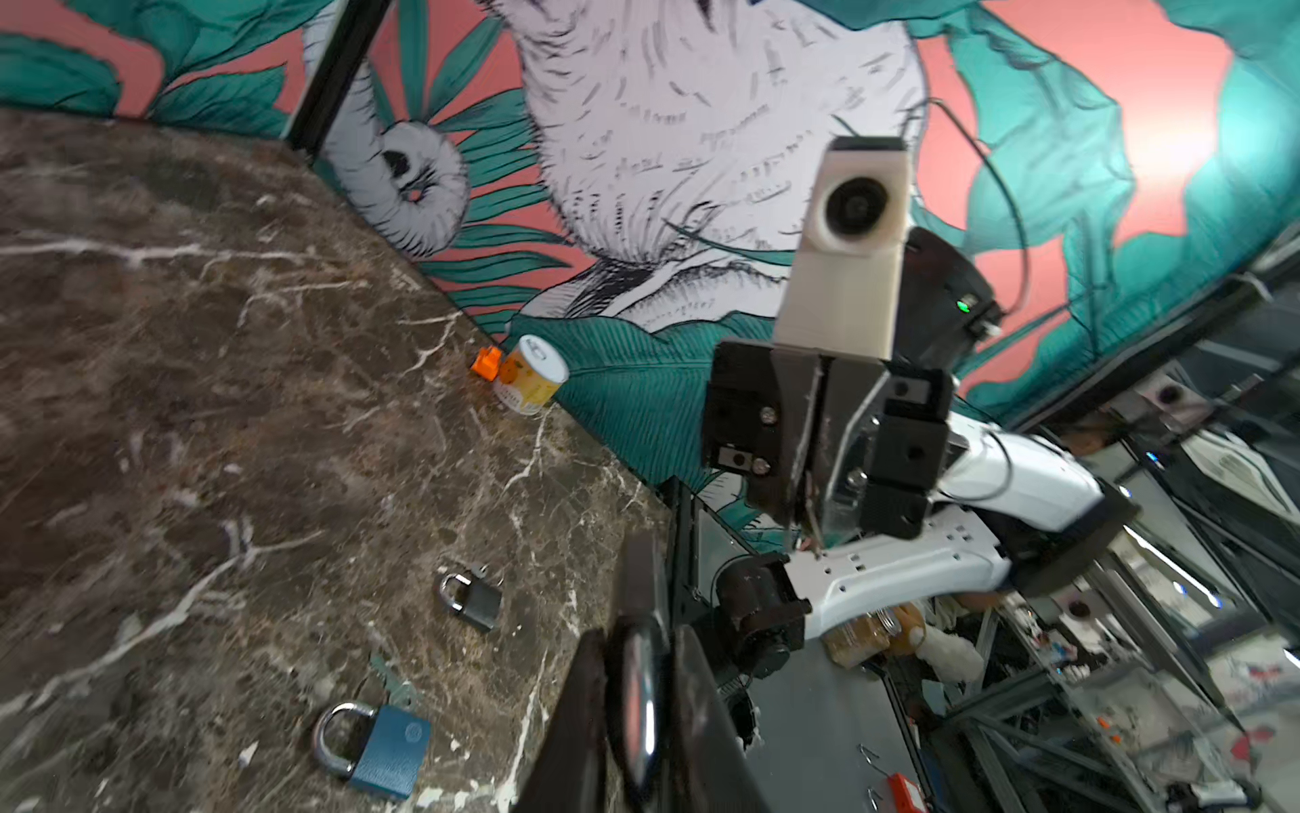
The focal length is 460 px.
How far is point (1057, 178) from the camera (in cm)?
55.5
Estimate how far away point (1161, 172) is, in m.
0.541
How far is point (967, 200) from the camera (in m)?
0.575
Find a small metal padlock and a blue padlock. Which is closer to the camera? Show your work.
Small metal padlock: pixel (476, 605), depth ≈ 36.0 cm
Blue padlock: pixel (386, 772), depth ≈ 25.5 cm
Comparison: 25.5 < 36.0
Closer to the camera: blue padlock
